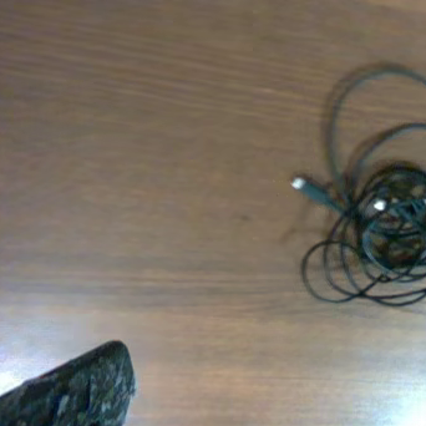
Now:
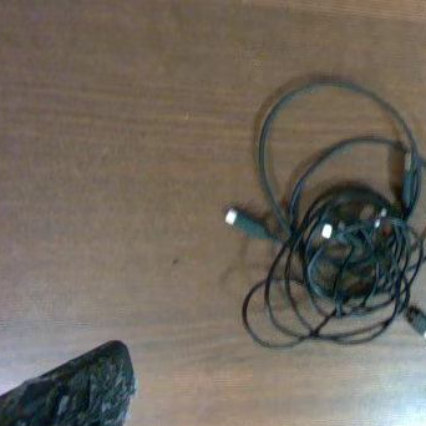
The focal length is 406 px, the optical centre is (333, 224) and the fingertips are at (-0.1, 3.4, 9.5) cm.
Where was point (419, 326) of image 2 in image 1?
out of view
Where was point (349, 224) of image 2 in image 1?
[402, 200]
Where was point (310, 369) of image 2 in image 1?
[352, 327]
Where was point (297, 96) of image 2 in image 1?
[366, 81]
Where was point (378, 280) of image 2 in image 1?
[421, 253]
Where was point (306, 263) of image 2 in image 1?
[360, 230]
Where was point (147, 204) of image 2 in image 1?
[226, 165]
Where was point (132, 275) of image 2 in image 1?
[206, 227]
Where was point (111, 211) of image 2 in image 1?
[194, 167]
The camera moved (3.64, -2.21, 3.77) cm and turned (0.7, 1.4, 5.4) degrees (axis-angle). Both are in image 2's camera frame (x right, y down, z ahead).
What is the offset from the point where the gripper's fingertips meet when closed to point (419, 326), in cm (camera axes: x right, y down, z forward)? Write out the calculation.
Match in image 1: out of view, so can't triangulate
Depth by eye ≈ 34.7 cm
Right of the camera = (x - centre x) × depth / focal length = (419 - 333) × 34.7 / 406 = 7.4 cm
Down from the camera = (y - centre y) × depth / focal length = (326 - 224) × 34.7 / 406 = 8.7 cm
Offset = (right, down, depth) - fingertips = (7.4, 8.7, 34.7) - (-0.1, 3.4, 9.5) = (7.5, 5.3, 25.2) cm
Would closing now pinch that exact spot? no
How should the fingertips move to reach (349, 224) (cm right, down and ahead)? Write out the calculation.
Match in image 1: (402, 200)
Lens distortion: small
With the camera's turn undone = (402, 200) rotated by (-0.7, -1.4, -5.4) degrees = (389, 199)
Disparity in x = 389 - 349 = 40 px
Pixels from centre = 389 - 333 = 56 px
Depth = (focal length × move right - pixels from centre × move ahead) / disparity = (406 × 3.64 - 56 × 3.77) / 40 = (1477.84 - 211.12) / 40 = 1266.72 / 40 = 31.7 cm
Right of the camera = (x - centre x) × depth / focal length = (349 - 333) × 31.7 / 406 = 1.2 cm
Down from the camera = (y - centre y) × depth / focal length = (224 - 224) × 31.7 / 406 = 0.0 cm
Offset = (right, down, depth) - fingertips = (1.2, 0.0, 31.7) - (-0.1, 3.4, 9.5) = (1.3, -3.4, 22.2) cm
Would closing now pinch that exact spot? no
